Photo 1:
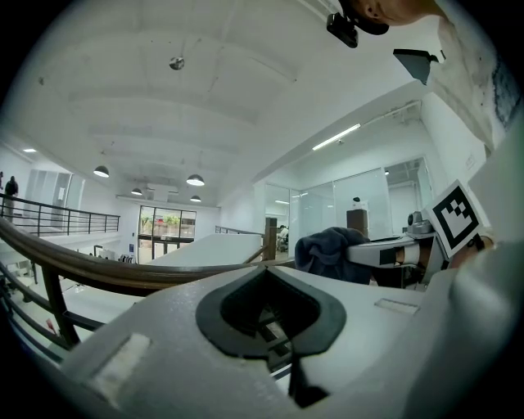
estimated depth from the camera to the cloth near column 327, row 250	0.17 m
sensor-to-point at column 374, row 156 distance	2.08 m
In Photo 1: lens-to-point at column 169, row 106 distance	1.95 m
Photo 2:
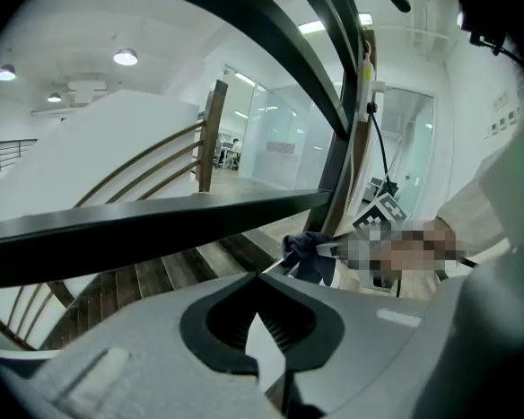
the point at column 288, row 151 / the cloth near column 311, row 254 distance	2.73 m
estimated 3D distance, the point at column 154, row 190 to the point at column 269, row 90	3.32 m
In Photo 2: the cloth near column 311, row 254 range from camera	0.33 m
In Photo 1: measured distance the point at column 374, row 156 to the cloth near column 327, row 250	3.23 m
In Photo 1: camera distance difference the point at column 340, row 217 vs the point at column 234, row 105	0.46 m
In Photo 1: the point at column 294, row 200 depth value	3.82 m
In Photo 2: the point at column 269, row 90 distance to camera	2.65 m
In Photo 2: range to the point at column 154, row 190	1.07 m
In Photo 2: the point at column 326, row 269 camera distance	0.30 m
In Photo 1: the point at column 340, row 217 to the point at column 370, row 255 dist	3.14 m
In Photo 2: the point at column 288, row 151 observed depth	2.68 m
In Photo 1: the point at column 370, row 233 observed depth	2.11 m
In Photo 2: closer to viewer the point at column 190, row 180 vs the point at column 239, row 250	the point at column 239, row 250
